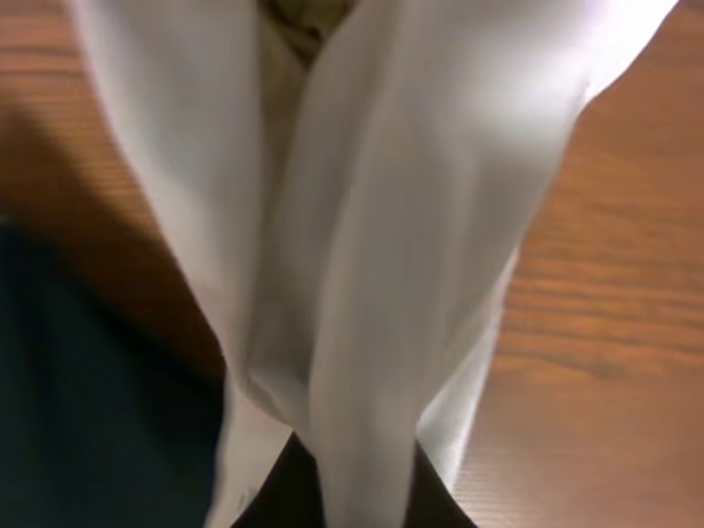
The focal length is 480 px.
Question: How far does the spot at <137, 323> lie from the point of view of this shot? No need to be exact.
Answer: Around 11 inches

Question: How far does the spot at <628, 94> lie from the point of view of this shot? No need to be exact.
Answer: Around 11 inches

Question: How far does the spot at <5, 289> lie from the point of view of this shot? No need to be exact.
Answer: Around 10 inches

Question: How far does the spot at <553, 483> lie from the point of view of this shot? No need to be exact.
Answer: Around 11 inches

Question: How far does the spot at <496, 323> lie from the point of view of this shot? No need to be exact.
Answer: Around 11 inches

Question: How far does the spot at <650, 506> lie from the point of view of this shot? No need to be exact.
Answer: Around 11 inches

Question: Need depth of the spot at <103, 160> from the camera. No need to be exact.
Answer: Around 12 inches

